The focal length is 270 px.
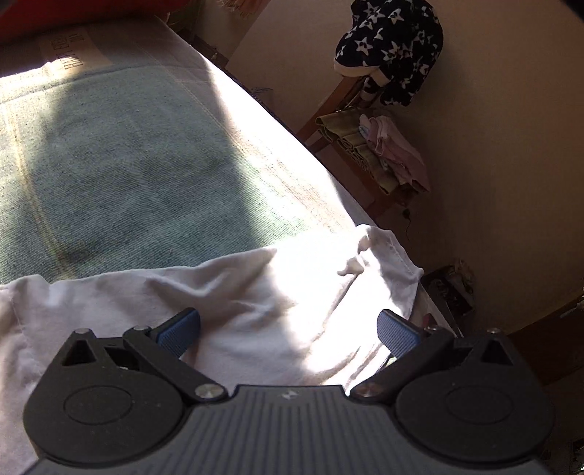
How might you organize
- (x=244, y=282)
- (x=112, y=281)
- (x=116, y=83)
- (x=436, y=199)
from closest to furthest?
(x=112, y=281), (x=244, y=282), (x=116, y=83), (x=436, y=199)

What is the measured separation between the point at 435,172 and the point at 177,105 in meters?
1.130

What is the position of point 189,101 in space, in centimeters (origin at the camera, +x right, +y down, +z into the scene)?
(-10.3, -15.1, 24.0)

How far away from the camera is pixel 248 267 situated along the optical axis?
178mm

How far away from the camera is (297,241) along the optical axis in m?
0.221

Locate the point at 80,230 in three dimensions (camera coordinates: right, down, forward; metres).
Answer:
(-0.120, -0.009, 0.123)

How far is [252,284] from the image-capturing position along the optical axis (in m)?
0.173

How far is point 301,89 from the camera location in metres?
1.153

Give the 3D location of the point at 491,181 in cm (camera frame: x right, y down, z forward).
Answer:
(87.5, -28.1, 91.3)

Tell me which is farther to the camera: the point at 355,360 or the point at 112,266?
the point at 355,360

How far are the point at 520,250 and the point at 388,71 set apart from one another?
3.298ft

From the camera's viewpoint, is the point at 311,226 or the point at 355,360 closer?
the point at 355,360

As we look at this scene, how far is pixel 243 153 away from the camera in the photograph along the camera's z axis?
0.244 metres

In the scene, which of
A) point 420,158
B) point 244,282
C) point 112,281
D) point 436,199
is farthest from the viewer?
point 436,199

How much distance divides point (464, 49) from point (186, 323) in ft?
4.209

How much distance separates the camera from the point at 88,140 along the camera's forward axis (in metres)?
0.150

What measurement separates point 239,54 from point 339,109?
0.854m

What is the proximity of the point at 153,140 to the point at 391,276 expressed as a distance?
10.95 inches

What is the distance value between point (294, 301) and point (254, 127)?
20.4 centimetres

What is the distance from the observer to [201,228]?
0.174 m

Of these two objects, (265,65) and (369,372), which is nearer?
(369,372)

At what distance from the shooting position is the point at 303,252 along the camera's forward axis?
0.716ft

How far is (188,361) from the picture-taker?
124mm
